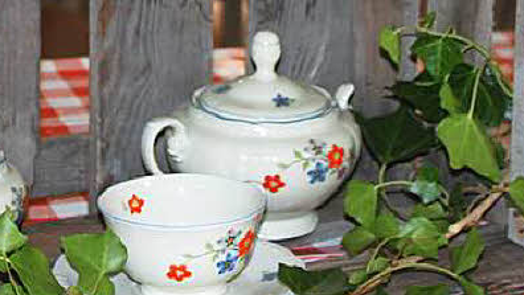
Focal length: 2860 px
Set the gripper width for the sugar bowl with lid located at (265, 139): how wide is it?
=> Approx. 0.4 feet.
